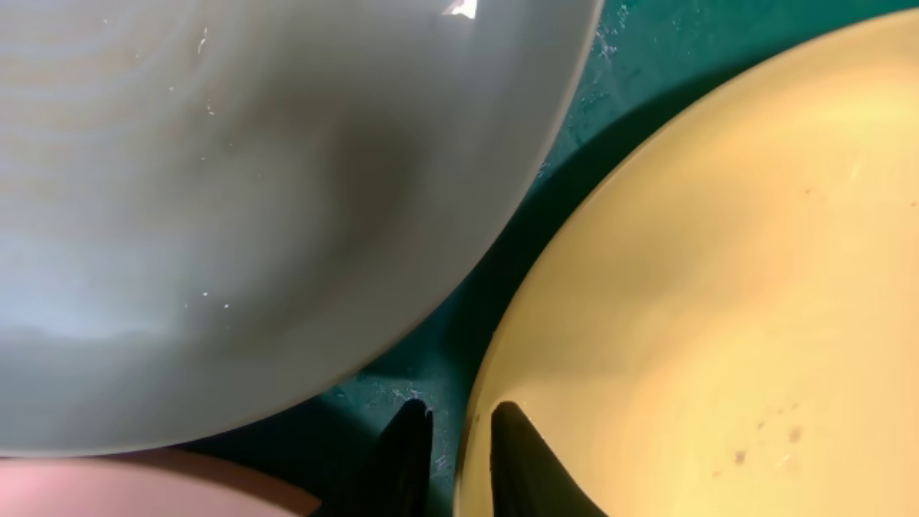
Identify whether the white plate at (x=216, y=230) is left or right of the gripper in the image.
left
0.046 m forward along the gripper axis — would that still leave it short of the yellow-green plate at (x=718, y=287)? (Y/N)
N.
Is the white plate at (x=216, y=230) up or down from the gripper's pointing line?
up
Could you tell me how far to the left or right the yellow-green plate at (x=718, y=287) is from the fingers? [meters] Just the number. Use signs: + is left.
-0.06
